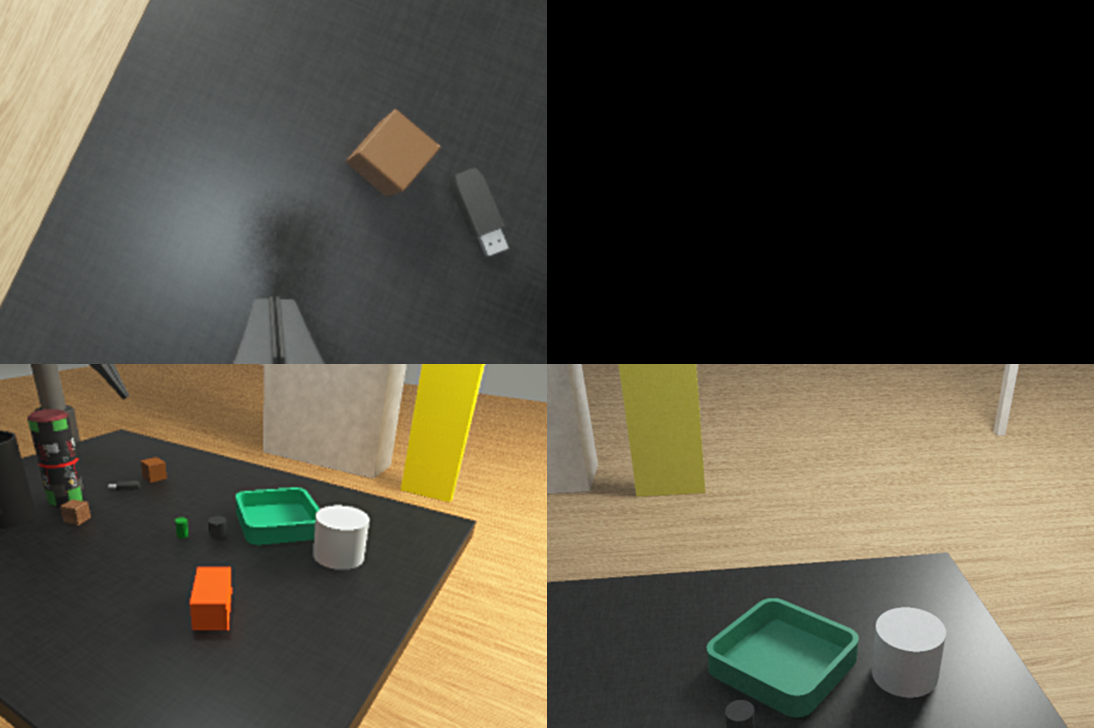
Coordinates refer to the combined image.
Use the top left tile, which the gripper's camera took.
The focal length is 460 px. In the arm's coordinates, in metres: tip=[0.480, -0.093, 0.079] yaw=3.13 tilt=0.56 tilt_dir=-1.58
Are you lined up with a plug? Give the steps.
Plug: at (480, 210)
Spot straight below the gripper: (260, 277)
Gap right in the picture ~ 0.121 m
Gap up in the picture ~ 0.039 m
Picture right, in the arm's axes = (cos(yaw), sin(yaw)) = (cos(3.13), sin(3.13)) = (-1.000, 0.012)
Picture up, in the arm's axes = (-sin(yaw), cos(yaw)) = (-0.012, -1.000)
Move = gap right * picture right + gap up * picture up = 0.121 * (-1.000, 0.012) + 0.039 * (-0.012, -1.000) = (-0.121, -0.038) m
Goal = tip + move = (0.480, -0.093) + (-0.121, -0.038) = (0.359, -0.131) m
Distance to move = sqrt((-0.121)**2 + (-0.038)**2) = 0.127 m
Lined up (within 0.02 m)? 0.127 >= 0.02, so no
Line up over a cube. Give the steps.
Cube: at (393, 153)
Spot straight below the gripper: (260, 277)
Gap right in the picture ~ 0.065 m
Gap up in the picture ~ 0.066 m
Picture right, in the arm's axes = (cos(yaw), sin(yaw)) = (cos(3.13), sin(3.13)) = (-1.000, 0.012)
Picture up, in the arm's axes = (-sin(yaw), cos(yaw)) = (-0.012, -1.000)
Move = gap right * picture right + gap up * picture up = 0.065 * (-1.000, 0.012) + 0.066 * (-0.012, -1.000) = (-0.066, -0.065) m
Goal = tip + move = (0.480, -0.093) + (-0.066, -0.065) = (0.414, -0.158) m
Distance to move = sqrt((-0.066)**2 + (-0.065)**2) = 0.093 m
Lined up to begin with (within 0.02 m)? 0.093 >= 0.02, so no
